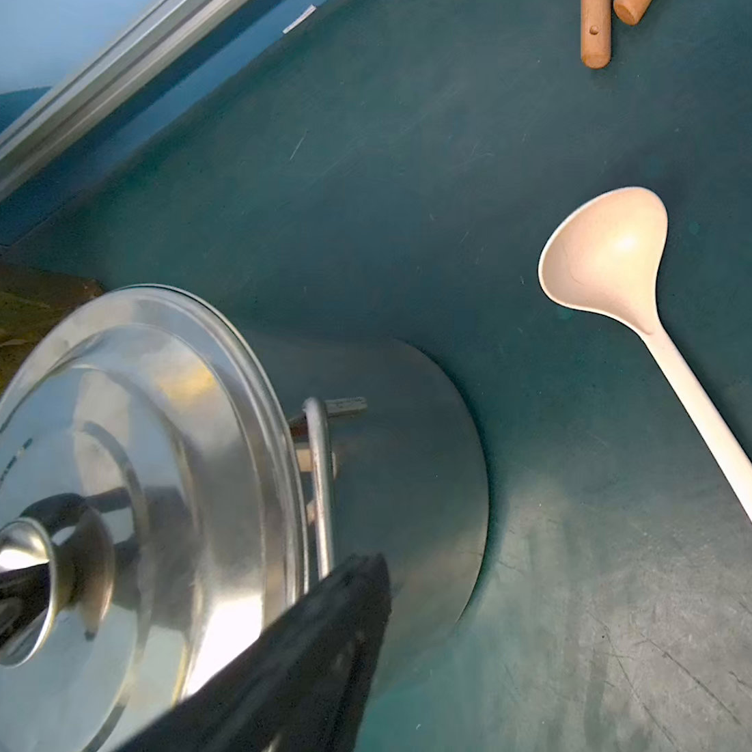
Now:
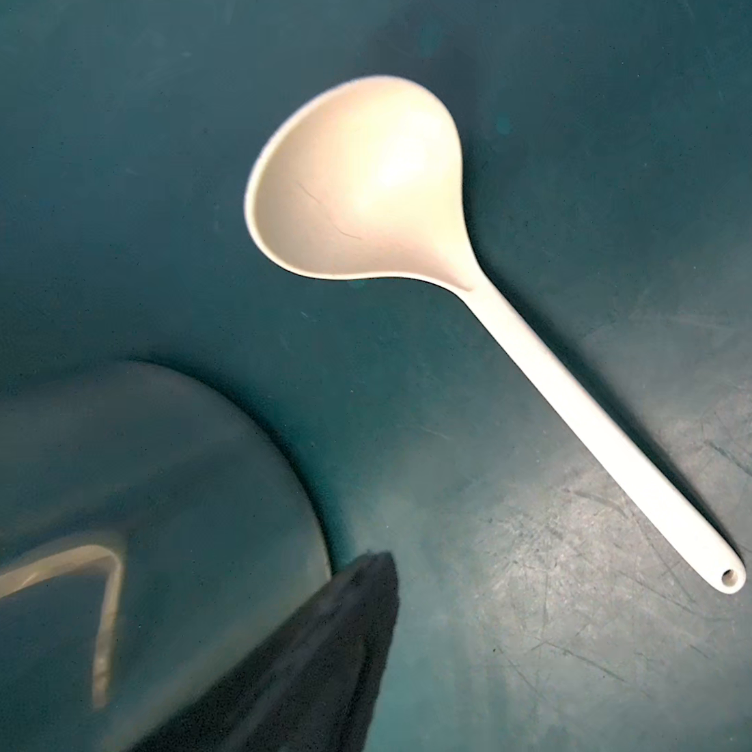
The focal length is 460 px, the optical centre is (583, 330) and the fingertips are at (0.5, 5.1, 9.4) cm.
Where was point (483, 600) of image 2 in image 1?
[604, 588]
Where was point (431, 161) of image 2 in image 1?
[644, 243]
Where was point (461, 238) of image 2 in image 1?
[650, 298]
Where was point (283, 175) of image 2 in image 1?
[563, 237]
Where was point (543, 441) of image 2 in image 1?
[680, 462]
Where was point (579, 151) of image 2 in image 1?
[746, 254]
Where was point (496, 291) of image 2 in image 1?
[668, 338]
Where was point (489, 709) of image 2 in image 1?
[586, 693]
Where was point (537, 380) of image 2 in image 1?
[689, 408]
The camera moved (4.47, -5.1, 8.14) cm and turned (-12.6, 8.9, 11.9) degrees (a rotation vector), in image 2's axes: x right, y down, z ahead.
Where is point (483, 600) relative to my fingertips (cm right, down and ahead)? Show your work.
Same point in image 1: (604, 588)
Lens distortion: small
With the camera's turn undone = (604, 588) rotated by (12.6, -8.9, -11.9) degrees = (572, 466)
Parallax in y = 466 − 600 = -134 px
Pixels from centre = 466 − 330 = 136 px
Depth = (focal length × move down − pixels from centre × move ahead) ÷ parallax = (460 × (-5.1) − 136 × 8.14) ÷ (-134) = (-2346 − 1107.04) ÷ (-134) = -3453.04 ÷ (-134) = 25.8 cm
Right of the camera ≈ -5.6 cm
Down from the camera ≈ 14.2 cm
Offset = (right, down, depth) − fingertips = (-5.6, 14.2, 25.8) − (0.5, 5.1, 9.4) = (-6.1, 9.1, 16.4) cm
Between the fingers? no
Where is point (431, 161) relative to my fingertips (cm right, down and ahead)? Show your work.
Same point in image 1: (644, 243)
Lens distortion: small
With the camera's turn undone = (644, 243) rotated by (12.6, -8.9, -11.9) degrees = (543, 129)
Parallax in x = 543 − 431 = 112 px
Pixels from centre = 543 − 583 = -40 px
Depth = (focal length × move right − pixels from centre × move ahead) ÷ parallax = (460 × 4.47 − (-40) × 8.14) ÷ 112 = (2056.2 − (-325.6)) ÷ 112 = 2381.8 ÷ 112 = 21.3 cm
Right of the camera ≈ -7.1 cm
Down from the camera ≈ -7.3 cm
Offset = (right, down, depth) − fingertips = (-7.1, -7.3, 21.3) − (0.5, 5.1, 9.4) = (-7.6, -12.4, 11.9) cm
Between the fingers? no
